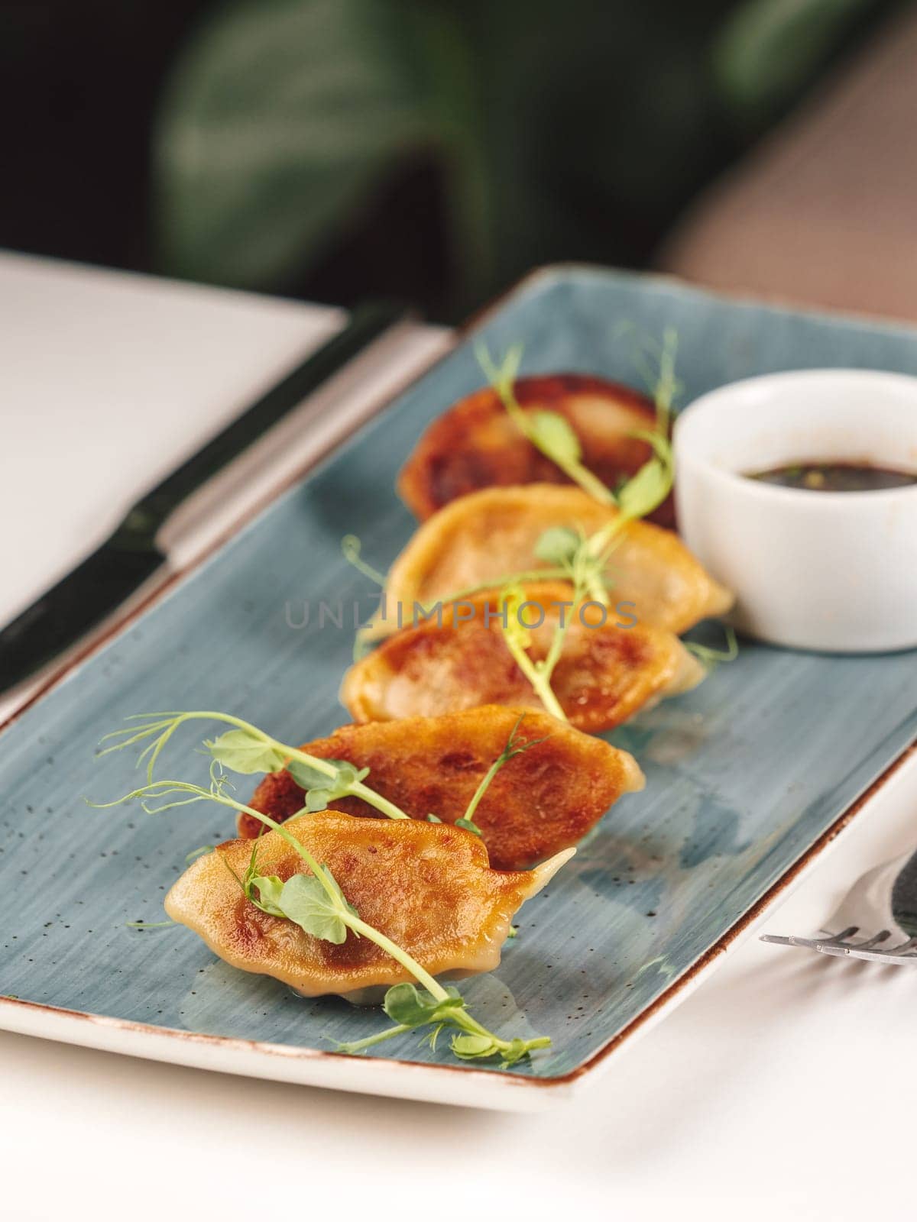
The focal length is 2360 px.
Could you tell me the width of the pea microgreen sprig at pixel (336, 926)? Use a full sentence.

The true width of the pea microgreen sprig at pixel (336, 926) is 26 mm.

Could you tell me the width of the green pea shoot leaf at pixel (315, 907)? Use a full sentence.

The true width of the green pea shoot leaf at pixel (315, 907) is 10 mm.

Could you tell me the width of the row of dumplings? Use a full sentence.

The true width of the row of dumplings is 67 mm.

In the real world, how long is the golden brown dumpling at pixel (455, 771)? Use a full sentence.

Tip to tip, the golden brown dumpling at pixel (455, 771) measures about 78 mm.

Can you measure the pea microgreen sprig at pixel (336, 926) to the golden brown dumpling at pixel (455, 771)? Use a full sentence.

The vector from the pea microgreen sprig at pixel (336, 926) to the golden brown dumpling at pixel (455, 771) has a length of 60 mm.

